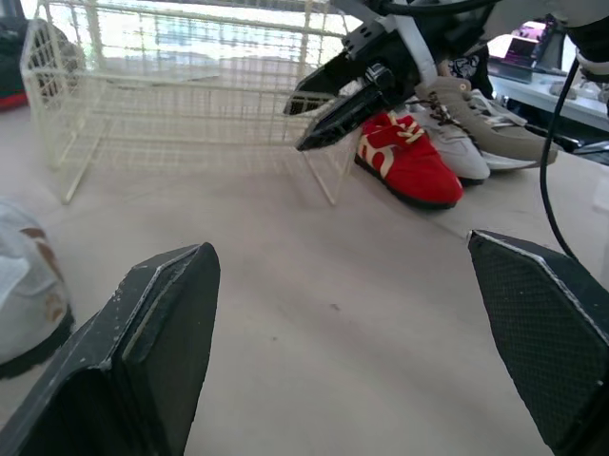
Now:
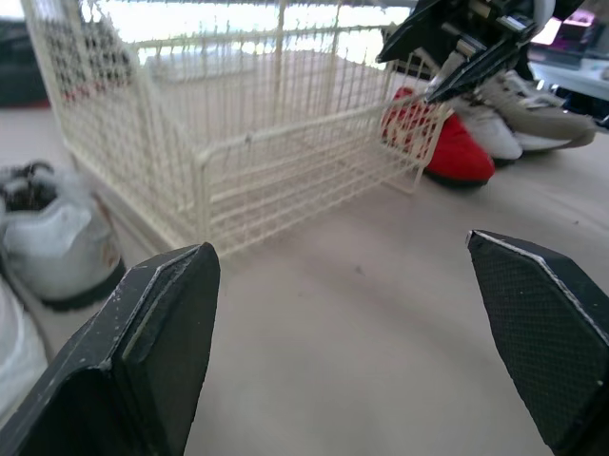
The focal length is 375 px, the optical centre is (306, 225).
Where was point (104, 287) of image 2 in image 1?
[48, 343]
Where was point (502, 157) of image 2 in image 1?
[472, 177]
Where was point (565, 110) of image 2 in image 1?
[528, 130]
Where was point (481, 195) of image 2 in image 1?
[449, 217]
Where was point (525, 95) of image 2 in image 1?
[490, 114]
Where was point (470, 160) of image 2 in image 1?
[440, 182]
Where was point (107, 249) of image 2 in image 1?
[50, 301]
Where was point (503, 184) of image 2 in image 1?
[472, 205]
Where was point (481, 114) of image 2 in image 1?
[451, 133]
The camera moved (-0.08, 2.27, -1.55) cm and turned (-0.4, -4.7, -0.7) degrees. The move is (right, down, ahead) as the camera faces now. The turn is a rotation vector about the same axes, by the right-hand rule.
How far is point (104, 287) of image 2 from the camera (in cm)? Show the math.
Same point in image 1: (48, 343)
Lens distortion: small
Without the rotation = (48, 343) rotated by (0.4, 4.7, 0.7) degrees = (90, 331)
Disparity in y = 331 − 287 = 44 px
Pixels from centre = 331 − 225 = 106 px
Depth = (focal length × move down − pixels from centre × move ahead) ÷ disparity = (375 × 2.27 − 106 × (-1.55)) ÷ 44 = (851.25 − (-164.3)) ÷ 44 = 1015.55 ÷ 44 = 23.1 cm
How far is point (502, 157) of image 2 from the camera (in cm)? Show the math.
Same point in image 1: (472, 177)
Lens distortion: small
Without the rotation = (472, 177) rotated by (0.4, 4.7, 0.7) degrees = (511, 175)
Disparity in y = 175 − 157 = 18 px
Pixels from centre = 175 − 225 = -50 px
Depth = (focal length × move down − pixels from centre × move ahead) ÷ disparity = (375 × 2.27 − (-50) × (-1.55)) ÷ 18 = (851.25 − 77.5) ÷ 18 = 773.75 ÷ 18 = 43.0 cm
